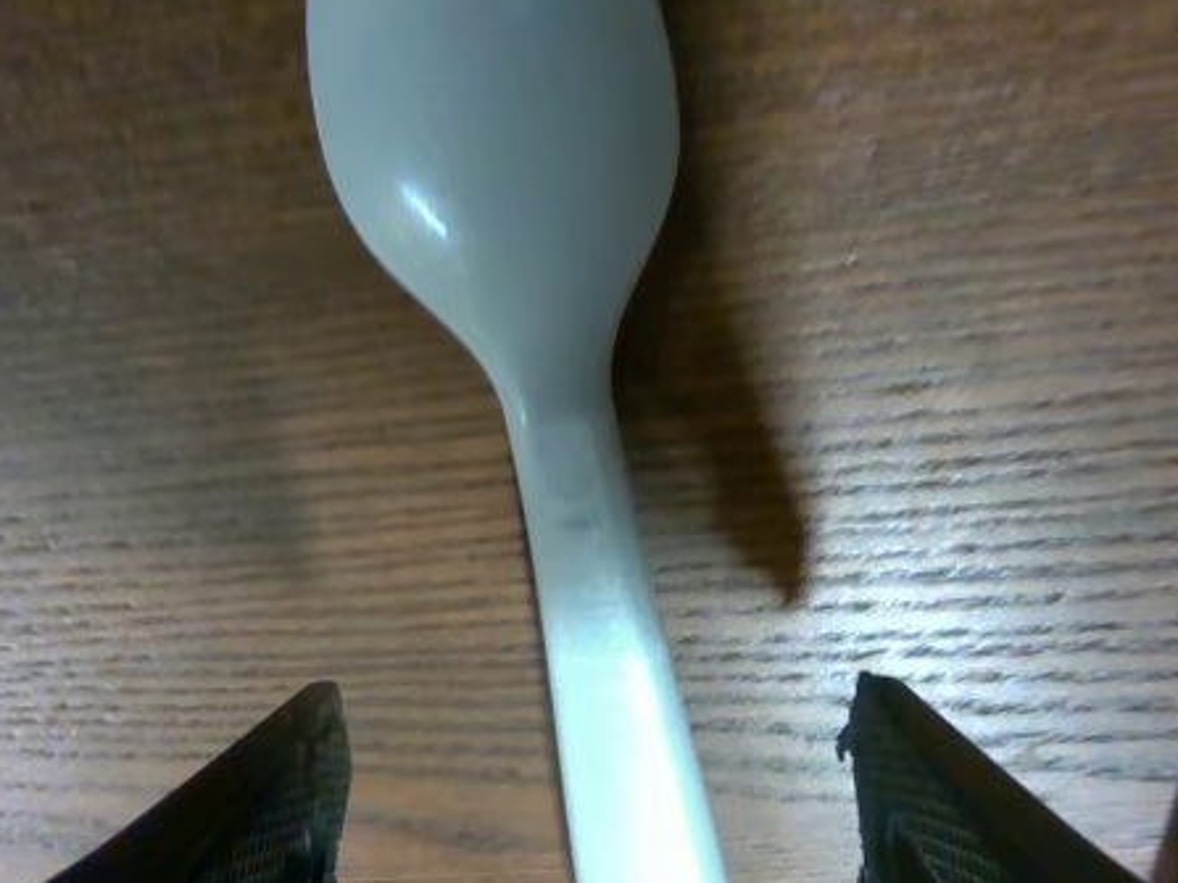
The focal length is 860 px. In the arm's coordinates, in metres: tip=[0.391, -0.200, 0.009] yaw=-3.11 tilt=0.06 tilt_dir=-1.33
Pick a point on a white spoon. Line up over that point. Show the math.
White spoon: at (488, 46)
Spot straight below the gripper: (577, 679)
Gap right in the image ~ -0.008 m
Gap up in the image ~ 0.070 m
Image right, in the arm's axes = (cos(yaw), sin(yaw)) = (cos(-3.11), sin(-3.11)) = (-1.000, -0.032)
Image up, in the arm's axes = (-sin(yaw), cos(yaw)) = (0.032, -1.000)
Move = gap right * image right + gap up * image up = -0.008 * (-1.000, -0.032) + 0.070 * (0.032, -1.000) = (0.010, -0.070) m
Goal = tip + move = (0.391, -0.200) + (0.010, -0.070) = (0.401, -0.270) m
Distance to move = sqrt(0.010**2 + (-0.070)**2) = 0.071 m
Lined up before the move (within 0.02 m)? 0.071 >= 0.02, so no
